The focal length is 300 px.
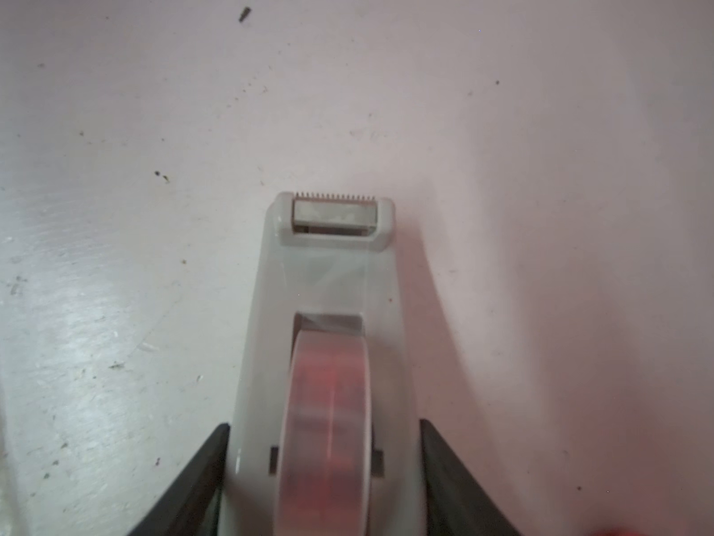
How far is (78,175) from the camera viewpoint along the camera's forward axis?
11.7 centimetres

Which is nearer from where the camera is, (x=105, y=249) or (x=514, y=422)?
(x=105, y=249)

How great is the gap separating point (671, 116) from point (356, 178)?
0.18m

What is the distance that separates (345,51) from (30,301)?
0.567 feet

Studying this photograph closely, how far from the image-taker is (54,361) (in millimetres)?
108

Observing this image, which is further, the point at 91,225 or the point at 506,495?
the point at 506,495

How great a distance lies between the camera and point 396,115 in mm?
148

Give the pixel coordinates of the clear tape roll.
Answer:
[328,416]

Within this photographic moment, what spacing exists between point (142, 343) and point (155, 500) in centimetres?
5.7

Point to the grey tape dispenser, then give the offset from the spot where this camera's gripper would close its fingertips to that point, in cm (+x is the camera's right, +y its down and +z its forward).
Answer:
[325,279], offset (-0.2, -4.7, 0.4)

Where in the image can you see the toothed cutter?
(334, 198)

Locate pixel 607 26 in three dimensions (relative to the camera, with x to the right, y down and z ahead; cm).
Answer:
(13.7, -12.4, 17.9)

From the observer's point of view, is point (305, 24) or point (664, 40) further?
point (664, 40)

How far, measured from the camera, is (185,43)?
0.437 ft

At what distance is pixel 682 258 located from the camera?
16.6cm

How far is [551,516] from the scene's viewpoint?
5.45 inches

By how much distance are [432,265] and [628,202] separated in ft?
0.36

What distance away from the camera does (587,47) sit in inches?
6.89

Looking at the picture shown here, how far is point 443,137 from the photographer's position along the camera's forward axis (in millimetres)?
151

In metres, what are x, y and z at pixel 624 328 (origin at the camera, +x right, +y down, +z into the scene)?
(0.126, 0.026, 0.156)
